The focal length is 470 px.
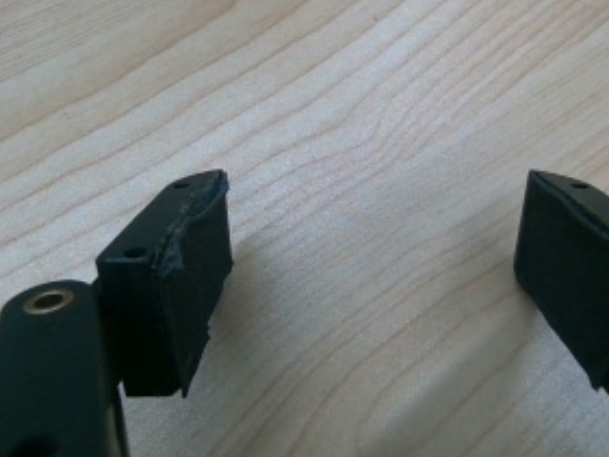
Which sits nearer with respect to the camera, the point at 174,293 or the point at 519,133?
the point at 174,293

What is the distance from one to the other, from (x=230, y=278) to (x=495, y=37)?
100 millimetres

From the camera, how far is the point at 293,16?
138mm

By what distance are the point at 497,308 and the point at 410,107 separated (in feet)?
0.184

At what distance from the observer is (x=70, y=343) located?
2.39 inches

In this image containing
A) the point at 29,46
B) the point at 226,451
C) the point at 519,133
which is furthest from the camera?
the point at 29,46

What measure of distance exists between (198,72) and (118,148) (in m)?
0.030

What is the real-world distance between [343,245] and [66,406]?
6.6cm

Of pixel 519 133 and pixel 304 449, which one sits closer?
pixel 304 449

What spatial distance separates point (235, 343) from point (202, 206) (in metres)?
0.032

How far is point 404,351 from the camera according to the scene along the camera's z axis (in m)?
0.097

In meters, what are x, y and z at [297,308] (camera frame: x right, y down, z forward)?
(-0.001, 0.017, 0.102)

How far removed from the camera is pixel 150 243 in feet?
0.229

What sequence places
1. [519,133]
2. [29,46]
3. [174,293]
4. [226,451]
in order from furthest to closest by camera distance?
1. [29,46]
2. [519,133]
3. [226,451]
4. [174,293]

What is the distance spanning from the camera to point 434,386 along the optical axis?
0.093 m

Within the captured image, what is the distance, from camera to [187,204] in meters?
0.081

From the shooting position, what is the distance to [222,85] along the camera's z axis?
129mm

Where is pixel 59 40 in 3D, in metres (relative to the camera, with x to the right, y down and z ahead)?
(-0.070, -0.054, 0.139)

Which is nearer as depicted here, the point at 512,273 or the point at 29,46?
the point at 512,273

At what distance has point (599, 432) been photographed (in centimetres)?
8.8

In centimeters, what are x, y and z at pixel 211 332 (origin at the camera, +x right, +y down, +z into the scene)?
(-1.9, 2.2, 10.1)

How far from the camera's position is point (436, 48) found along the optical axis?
0.130m

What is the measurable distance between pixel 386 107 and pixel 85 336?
0.091m
